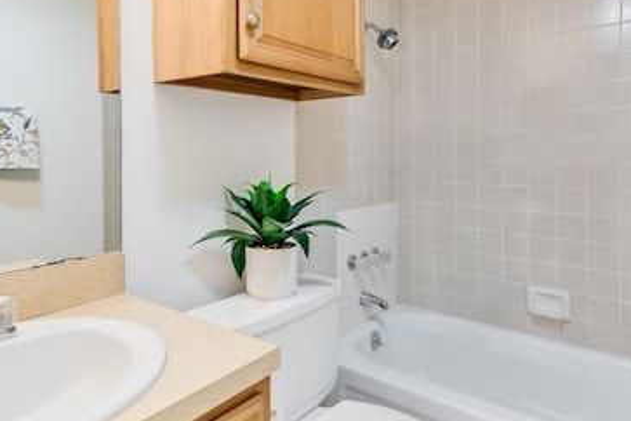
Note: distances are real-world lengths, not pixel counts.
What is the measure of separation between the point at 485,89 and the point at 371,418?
1498 millimetres

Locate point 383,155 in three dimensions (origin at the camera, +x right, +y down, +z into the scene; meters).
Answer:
(0.35, -0.30, 2.29)

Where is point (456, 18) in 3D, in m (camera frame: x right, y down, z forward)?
(0.70, -0.96, 2.09)

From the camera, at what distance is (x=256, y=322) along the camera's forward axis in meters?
1.20

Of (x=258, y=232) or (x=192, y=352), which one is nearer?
(x=192, y=352)

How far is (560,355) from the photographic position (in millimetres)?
1975

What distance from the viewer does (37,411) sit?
876mm

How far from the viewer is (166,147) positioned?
1244 mm

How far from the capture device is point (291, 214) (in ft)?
4.54

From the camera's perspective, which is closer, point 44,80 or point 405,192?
point 44,80

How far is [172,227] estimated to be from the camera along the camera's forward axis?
1.29 metres

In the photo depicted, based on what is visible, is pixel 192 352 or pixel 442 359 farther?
pixel 442 359

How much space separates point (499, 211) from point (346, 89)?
3.59ft

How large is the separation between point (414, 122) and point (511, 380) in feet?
4.17

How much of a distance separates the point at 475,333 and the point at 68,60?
199 cm

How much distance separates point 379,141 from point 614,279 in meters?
1.16

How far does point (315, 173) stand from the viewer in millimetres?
1826

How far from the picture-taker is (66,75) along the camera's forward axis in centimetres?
104

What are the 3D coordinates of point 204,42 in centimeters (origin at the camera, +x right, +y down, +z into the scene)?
(-27, -41, 104)

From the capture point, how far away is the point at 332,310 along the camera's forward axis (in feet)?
4.78

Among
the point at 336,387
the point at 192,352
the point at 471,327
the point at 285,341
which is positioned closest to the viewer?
the point at 192,352

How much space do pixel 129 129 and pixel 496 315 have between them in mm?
1819

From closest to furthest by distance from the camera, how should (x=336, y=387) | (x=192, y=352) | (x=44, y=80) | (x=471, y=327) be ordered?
1. (x=192, y=352)
2. (x=44, y=80)
3. (x=336, y=387)
4. (x=471, y=327)
